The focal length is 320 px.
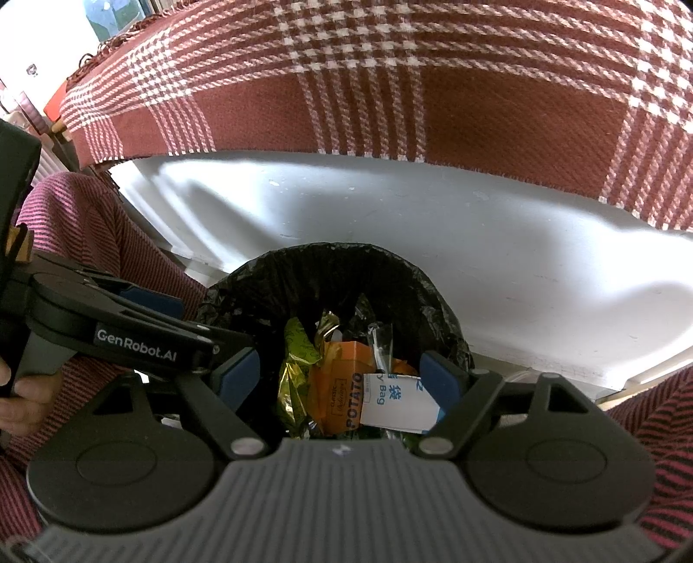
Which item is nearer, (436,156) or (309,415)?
(436,156)

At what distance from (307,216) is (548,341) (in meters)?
0.409

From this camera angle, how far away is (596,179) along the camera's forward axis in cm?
14.3

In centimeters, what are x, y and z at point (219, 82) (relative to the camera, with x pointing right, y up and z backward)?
(-10.0, 15.8, -21.6)

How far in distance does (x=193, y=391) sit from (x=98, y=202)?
343 mm

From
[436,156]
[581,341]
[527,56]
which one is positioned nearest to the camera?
[527,56]

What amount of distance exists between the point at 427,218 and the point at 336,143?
0.483 feet

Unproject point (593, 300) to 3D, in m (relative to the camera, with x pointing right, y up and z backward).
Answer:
(0.298, -0.029, -0.298)

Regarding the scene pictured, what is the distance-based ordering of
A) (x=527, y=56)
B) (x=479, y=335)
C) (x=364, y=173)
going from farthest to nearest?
(x=479, y=335)
(x=364, y=173)
(x=527, y=56)

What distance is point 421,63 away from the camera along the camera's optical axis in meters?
0.147

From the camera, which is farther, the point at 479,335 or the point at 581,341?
the point at 479,335

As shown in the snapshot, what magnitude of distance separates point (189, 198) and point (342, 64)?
486 mm

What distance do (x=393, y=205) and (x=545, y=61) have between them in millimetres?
239

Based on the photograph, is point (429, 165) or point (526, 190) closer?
point (526, 190)

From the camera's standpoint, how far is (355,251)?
1.156 feet

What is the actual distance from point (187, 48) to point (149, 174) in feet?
1.445

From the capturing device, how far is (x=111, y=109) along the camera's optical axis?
29.4cm

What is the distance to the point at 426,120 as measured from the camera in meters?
0.179

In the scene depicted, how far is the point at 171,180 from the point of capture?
52.8cm

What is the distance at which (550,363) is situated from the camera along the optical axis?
461mm

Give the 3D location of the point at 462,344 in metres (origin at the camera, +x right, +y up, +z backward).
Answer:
(0.105, -0.060, -0.266)

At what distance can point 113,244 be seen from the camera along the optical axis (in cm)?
28.4

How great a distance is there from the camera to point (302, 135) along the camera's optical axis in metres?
0.236
